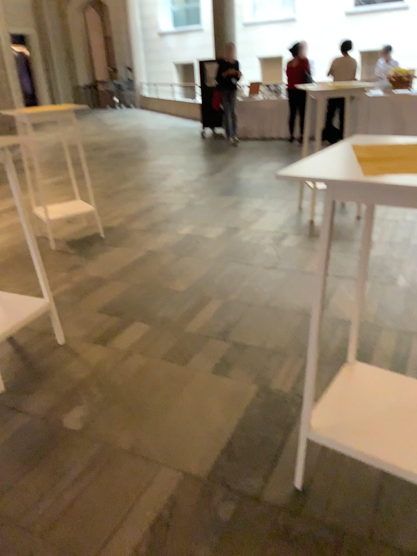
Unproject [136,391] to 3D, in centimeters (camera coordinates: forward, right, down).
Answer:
(231, -36, 57)

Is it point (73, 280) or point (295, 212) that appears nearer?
point (73, 280)

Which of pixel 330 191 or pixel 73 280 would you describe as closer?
pixel 330 191

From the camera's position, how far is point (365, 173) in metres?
1.23

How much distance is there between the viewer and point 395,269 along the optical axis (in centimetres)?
341

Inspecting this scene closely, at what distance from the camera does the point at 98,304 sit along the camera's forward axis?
3.19m

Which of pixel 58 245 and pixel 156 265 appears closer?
pixel 156 265

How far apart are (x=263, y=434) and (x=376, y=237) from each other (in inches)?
99.2

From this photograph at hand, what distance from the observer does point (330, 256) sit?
142 inches

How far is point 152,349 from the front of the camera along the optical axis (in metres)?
2.64

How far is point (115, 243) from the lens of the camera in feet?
14.0

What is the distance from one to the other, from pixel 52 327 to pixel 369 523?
80.6 inches

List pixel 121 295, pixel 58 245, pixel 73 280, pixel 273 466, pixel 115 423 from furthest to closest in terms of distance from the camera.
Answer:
1. pixel 58 245
2. pixel 73 280
3. pixel 121 295
4. pixel 115 423
5. pixel 273 466

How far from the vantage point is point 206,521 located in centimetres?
163

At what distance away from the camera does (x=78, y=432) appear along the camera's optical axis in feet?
6.78

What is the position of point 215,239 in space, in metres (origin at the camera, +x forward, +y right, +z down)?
(4.21, 0.05, -0.34)

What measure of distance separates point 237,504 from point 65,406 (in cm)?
99

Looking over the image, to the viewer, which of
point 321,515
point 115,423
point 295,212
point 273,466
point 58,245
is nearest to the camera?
point 321,515

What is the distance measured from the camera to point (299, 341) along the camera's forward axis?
261cm

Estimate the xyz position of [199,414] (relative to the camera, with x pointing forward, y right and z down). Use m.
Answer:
(2.12, -0.04, 0.64)

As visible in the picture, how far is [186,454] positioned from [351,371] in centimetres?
76

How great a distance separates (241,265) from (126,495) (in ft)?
7.12

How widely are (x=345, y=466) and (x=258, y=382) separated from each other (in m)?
0.61
